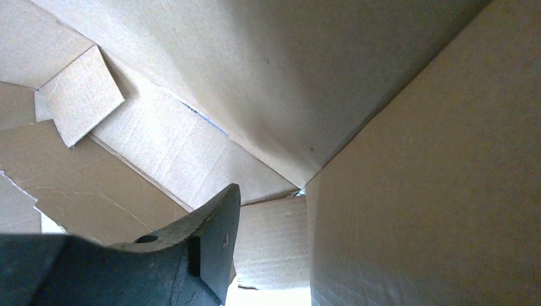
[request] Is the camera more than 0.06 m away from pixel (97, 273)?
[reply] no
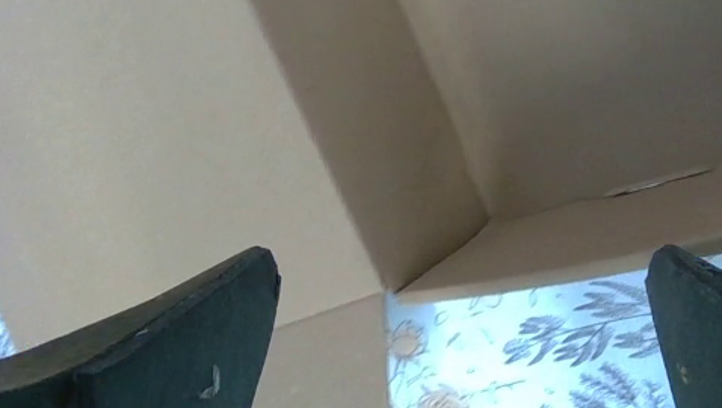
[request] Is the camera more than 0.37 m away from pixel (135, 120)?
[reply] no
